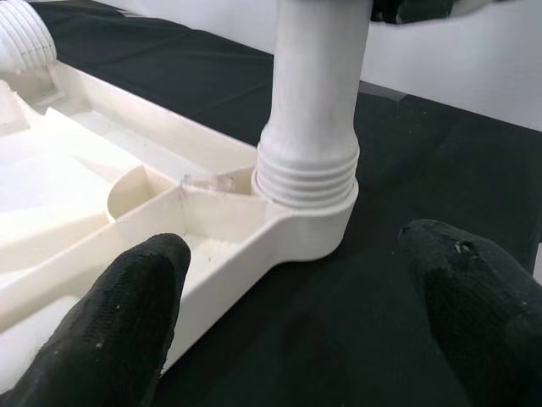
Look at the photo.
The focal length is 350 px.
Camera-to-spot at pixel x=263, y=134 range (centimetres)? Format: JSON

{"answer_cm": 17.0}

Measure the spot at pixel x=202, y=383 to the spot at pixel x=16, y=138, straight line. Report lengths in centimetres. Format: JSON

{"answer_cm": 22.6}

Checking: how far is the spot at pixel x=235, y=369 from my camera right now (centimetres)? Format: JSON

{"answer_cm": 14.3}

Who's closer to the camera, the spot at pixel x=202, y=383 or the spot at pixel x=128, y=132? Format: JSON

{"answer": "spot at pixel x=202, y=383"}

